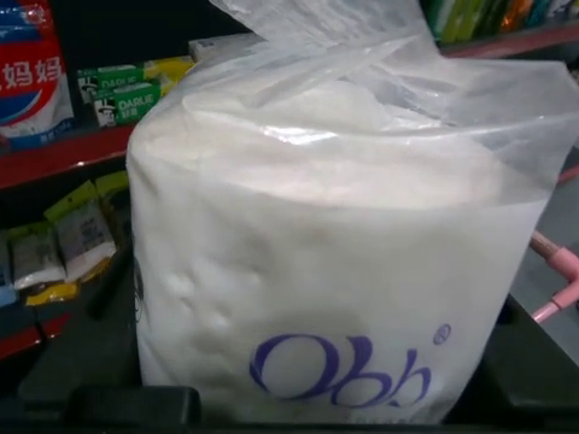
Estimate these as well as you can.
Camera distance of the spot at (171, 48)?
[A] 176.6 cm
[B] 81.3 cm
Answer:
B
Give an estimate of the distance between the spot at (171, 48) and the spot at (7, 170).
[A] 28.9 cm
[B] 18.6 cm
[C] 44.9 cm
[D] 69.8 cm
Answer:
C
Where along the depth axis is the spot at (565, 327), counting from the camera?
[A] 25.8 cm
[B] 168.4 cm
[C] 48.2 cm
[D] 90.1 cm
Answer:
B
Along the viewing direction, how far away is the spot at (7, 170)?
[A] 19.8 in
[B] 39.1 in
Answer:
A
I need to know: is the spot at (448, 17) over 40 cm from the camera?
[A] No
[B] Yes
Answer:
B
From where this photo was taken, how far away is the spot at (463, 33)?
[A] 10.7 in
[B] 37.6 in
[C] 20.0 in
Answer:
B
